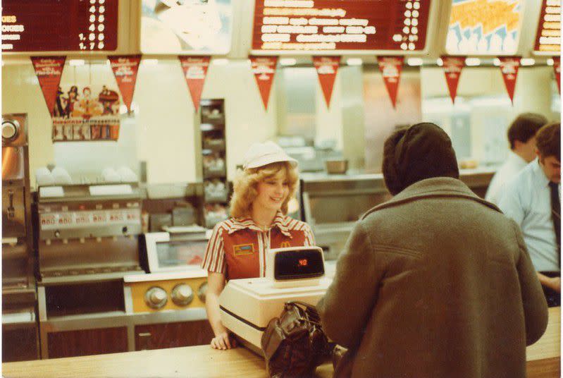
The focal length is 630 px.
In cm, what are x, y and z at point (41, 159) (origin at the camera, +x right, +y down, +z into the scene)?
(-195, -24, 510)

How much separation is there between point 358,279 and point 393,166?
35 centimetres

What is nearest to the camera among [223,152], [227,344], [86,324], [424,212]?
[424,212]

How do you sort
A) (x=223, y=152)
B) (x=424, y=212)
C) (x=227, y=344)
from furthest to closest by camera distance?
1. (x=223, y=152)
2. (x=227, y=344)
3. (x=424, y=212)

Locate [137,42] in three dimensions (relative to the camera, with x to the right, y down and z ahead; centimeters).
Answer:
(-76, -77, 329)

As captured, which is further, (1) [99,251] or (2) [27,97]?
(2) [27,97]

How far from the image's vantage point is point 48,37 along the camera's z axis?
125 inches

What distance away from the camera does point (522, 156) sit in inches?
162

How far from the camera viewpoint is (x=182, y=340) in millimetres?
4262

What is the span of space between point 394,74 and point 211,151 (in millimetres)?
2272

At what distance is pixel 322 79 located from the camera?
3535 millimetres

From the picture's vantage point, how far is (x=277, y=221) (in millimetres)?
2861

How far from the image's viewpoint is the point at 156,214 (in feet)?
18.0

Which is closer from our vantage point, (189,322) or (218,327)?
(218,327)

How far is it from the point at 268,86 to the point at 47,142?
238 cm

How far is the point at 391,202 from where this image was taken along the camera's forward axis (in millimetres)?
1681

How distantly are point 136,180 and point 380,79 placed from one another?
7.97ft

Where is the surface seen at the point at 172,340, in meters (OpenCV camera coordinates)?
(-0.74, 1.03, 4.25)

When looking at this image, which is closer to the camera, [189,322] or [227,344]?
[227,344]

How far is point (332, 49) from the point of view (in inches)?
139

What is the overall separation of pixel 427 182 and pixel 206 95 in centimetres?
595

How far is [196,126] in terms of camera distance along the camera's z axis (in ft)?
19.2

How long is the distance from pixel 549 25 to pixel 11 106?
14.9 ft
